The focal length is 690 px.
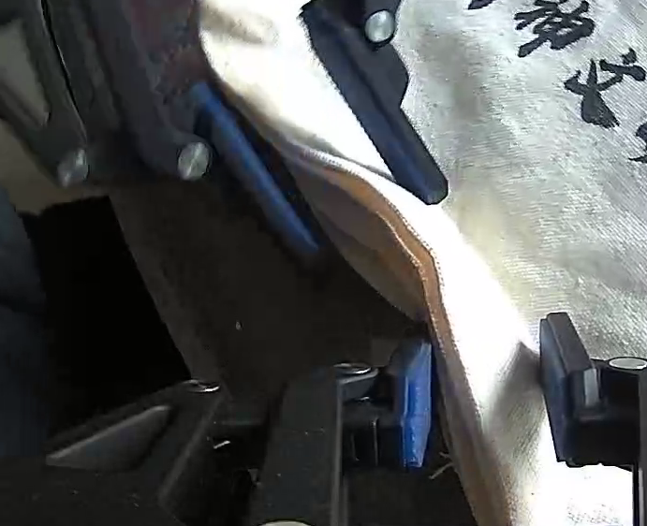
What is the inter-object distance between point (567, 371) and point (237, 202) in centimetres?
15.4

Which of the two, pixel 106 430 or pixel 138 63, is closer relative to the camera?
pixel 106 430

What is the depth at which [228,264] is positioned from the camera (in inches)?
9.18

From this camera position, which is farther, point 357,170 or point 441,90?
point 441,90

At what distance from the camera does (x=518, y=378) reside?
13.8 centimetres

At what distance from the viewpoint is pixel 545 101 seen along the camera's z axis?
0.632ft

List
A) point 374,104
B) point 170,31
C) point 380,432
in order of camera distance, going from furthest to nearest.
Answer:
point 170,31 > point 374,104 > point 380,432

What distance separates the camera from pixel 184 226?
0.814 feet

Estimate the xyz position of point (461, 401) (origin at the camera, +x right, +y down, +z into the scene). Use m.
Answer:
(0.026, 0.027, 0.134)

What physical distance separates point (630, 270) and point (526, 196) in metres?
0.036

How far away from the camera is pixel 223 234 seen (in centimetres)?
23.8

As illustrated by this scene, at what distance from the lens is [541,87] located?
0.195 meters

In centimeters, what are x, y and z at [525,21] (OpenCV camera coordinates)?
(6.3, -7.7, 20.7)

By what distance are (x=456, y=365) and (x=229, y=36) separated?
0.100m

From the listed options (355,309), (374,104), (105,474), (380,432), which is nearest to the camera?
(105,474)

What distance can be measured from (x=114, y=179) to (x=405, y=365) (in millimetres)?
82

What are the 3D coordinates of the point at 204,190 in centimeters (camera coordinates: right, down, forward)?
(-4.3, -2.5, 25.0)

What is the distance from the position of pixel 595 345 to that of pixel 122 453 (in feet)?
0.390

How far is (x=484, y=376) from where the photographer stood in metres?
0.134

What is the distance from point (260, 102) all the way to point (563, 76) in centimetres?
9.3

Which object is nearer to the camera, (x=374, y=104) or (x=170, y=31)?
(x=374, y=104)

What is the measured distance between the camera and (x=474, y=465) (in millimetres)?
135

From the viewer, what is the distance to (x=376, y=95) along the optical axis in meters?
0.173
